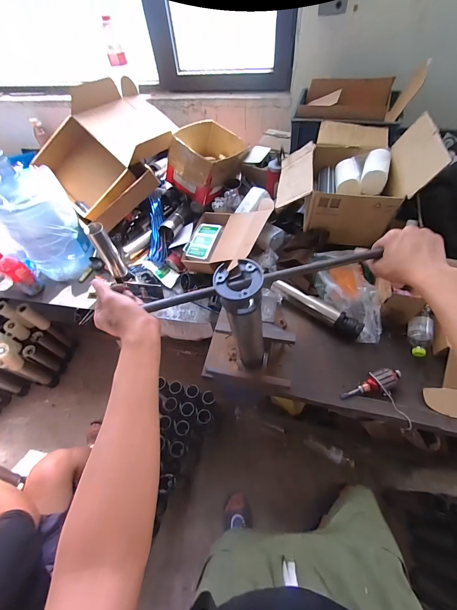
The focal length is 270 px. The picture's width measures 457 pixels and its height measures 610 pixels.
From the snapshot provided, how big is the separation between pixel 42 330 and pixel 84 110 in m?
1.135

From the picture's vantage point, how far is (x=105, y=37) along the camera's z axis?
1.287 m

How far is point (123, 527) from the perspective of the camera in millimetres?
272

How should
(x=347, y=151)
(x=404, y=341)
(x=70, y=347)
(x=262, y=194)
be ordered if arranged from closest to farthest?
(x=404, y=341) < (x=347, y=151) < (x=262, y=194) < (x=70, y=347)

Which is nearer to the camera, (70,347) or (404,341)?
(404,341)

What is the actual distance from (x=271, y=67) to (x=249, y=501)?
2099 millimetres

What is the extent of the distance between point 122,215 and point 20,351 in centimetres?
90.9

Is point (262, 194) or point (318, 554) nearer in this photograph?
point (318, 554)

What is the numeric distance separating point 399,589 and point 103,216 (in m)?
1.355

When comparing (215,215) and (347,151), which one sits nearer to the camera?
(347,151)

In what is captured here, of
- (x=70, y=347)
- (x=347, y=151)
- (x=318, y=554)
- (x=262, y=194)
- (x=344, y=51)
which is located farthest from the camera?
(x=70, y=347)

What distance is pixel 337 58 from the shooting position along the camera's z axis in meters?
1.265

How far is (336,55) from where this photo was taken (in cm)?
125.6

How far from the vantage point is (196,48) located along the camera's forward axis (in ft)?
4.416

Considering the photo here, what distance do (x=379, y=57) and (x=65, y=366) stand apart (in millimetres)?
2310

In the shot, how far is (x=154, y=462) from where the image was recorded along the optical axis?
325 mm

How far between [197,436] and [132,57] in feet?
6.342

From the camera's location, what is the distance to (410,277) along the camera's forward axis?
0.385 meters

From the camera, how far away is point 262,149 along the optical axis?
4.253ft

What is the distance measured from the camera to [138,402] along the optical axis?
1.111 feet

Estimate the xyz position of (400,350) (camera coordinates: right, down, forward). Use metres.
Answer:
(0.530, 0.139, 0.832)

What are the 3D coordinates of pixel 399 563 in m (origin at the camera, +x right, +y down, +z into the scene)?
(0.319, 0.482, 0.505)

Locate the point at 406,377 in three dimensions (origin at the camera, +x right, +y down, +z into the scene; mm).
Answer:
(527, 215, 801)
